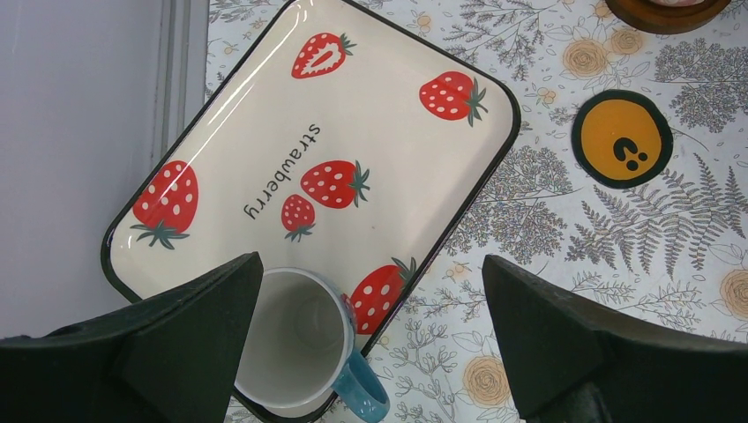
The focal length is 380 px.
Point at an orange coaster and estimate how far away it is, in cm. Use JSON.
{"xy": [622, 136], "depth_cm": 33.1}
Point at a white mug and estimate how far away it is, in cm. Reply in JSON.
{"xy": [302, 359], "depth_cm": 28.7}
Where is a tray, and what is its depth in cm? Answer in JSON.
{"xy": [328, 165], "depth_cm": 35.8}
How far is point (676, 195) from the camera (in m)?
0.32
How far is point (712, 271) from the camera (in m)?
0.30
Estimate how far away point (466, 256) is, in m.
0.33
